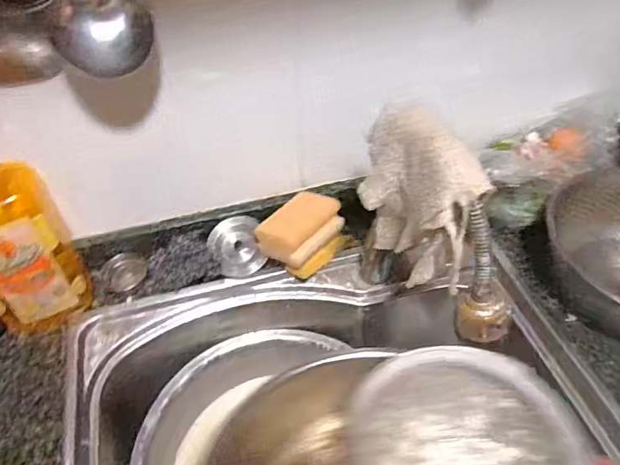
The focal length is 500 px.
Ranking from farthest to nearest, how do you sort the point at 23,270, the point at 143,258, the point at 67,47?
the point at 143,258
the point at 23,270
the point at 67,47

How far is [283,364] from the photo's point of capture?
2.225 feet

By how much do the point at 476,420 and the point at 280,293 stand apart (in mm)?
306

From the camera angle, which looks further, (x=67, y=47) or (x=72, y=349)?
(x=72, y=349)

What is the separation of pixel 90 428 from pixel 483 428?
39.7cm

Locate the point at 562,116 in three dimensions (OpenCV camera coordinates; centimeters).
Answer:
(34.3, -16.0, 70.0)

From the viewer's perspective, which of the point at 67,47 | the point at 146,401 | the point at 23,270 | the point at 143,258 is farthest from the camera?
the point at 143,258

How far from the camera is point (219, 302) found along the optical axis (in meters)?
0.651

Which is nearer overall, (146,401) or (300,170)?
(146,401)

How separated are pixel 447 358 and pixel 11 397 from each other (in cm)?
47.2

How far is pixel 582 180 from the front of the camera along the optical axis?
664mm

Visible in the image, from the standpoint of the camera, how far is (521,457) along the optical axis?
40.9cm

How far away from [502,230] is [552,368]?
0.191 metres

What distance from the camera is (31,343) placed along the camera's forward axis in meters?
0.594

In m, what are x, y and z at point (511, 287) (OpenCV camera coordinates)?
(0.250, 0.068, 0.641)

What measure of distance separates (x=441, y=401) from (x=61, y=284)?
423 mm

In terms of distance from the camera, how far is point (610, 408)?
21.10 inches

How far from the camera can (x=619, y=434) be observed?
1.719ft

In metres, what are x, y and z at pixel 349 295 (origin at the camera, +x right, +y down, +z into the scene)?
(0.051, 0.083, 0.661)

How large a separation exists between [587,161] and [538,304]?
0.208 meters

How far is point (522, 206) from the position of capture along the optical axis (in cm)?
66.9

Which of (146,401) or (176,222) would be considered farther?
(176,222)

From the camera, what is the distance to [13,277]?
53.9 cm
